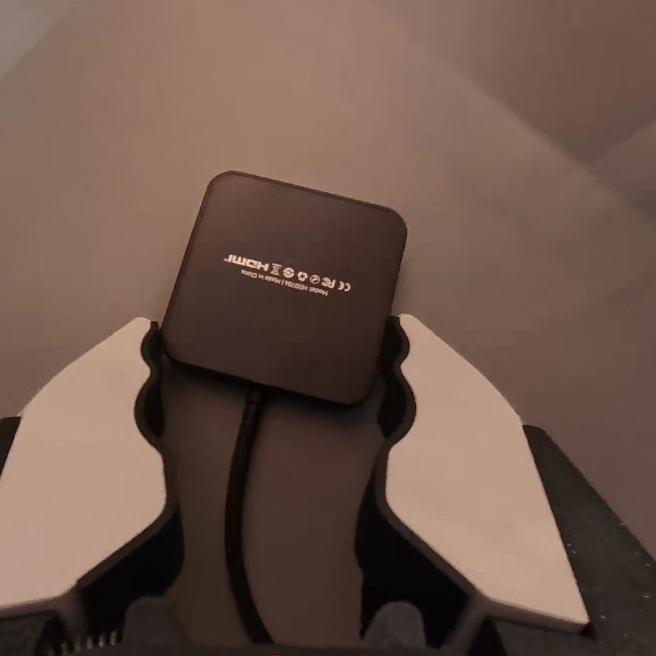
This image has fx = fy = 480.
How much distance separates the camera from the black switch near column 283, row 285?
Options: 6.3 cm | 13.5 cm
13.5 cm
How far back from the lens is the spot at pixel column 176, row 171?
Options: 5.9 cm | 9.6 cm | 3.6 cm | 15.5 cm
15.5 cm
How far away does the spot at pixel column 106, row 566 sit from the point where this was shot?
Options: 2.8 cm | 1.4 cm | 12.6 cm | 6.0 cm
6.0 cm
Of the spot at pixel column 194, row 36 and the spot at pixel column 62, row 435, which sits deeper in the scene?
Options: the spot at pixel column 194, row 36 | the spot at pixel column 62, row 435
the spot at pixel column 194, row 36
